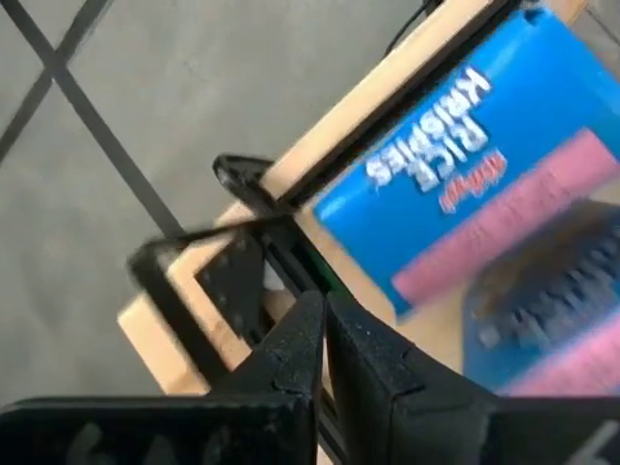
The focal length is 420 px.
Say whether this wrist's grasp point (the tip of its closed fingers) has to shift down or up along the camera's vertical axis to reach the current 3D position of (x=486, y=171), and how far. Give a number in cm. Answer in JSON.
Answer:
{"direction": "up", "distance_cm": 3.4}

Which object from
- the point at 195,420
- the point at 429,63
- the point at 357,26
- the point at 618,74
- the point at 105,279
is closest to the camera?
the point at 195,420

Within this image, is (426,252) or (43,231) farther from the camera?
(43,231)

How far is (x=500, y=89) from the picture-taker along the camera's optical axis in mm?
94

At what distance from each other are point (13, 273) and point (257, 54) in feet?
4.531

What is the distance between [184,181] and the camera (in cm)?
131.6

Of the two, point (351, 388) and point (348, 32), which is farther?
point (348, 32)

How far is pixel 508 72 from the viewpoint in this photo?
9.3 cm

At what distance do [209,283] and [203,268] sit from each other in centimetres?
1.2

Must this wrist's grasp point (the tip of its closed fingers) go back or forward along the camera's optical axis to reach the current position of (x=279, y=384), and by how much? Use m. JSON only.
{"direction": "back", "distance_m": 0.049}

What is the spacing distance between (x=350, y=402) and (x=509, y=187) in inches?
2.31

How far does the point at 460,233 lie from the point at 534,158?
0.022 metres

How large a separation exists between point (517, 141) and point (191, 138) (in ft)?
4.233

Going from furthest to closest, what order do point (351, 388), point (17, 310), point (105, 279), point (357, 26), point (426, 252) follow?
point (17, 310), point (105, 279), point (357, 26), point (426, 252), point (351, 388)

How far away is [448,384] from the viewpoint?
0.062m

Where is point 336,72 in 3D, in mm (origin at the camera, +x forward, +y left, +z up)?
(1110, -68, 420)

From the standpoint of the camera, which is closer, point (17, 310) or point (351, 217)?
point (351, 217)

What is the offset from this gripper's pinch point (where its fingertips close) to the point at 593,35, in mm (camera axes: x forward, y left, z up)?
(66, -111, 100)

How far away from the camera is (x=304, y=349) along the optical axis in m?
0.072

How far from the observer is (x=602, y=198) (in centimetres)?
19.7

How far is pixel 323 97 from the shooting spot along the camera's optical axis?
1.131m

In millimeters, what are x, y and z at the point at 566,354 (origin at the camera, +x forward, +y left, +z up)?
(100, -60, -29)

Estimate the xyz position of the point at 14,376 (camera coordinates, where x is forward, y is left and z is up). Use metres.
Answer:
(1.772, 1.319, -0.644)

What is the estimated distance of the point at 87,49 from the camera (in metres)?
1.377

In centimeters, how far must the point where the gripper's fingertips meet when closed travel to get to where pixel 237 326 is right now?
20.2

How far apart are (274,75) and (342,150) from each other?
993 millimetres

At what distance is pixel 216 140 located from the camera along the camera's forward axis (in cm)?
125.5
